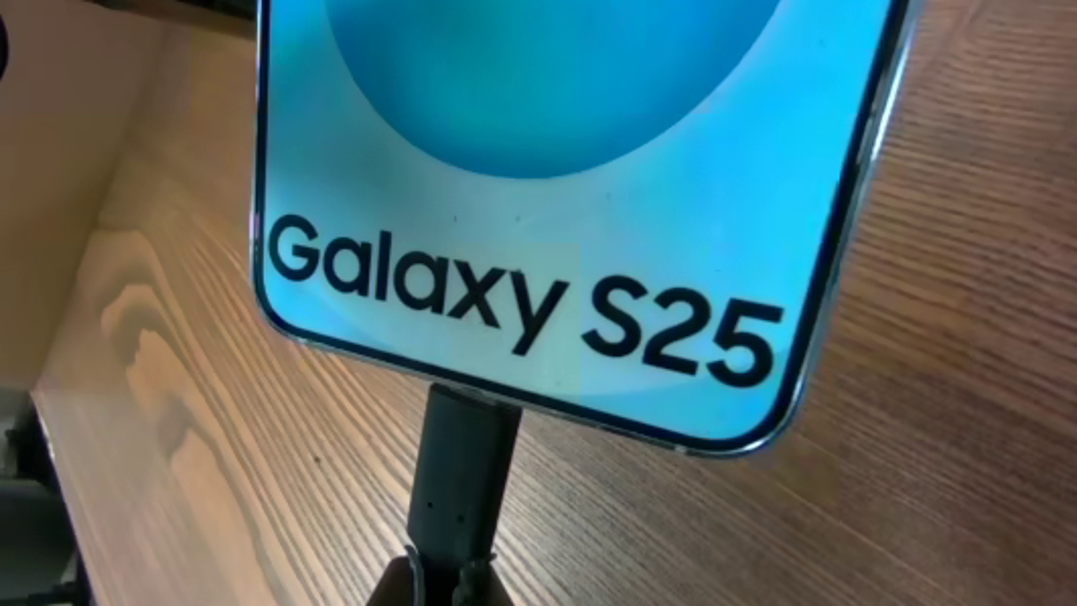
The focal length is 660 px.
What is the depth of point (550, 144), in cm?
6.9
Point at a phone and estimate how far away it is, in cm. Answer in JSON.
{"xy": [564, 157], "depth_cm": 6.9}
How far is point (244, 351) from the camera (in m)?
0.402
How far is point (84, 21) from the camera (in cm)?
57.2
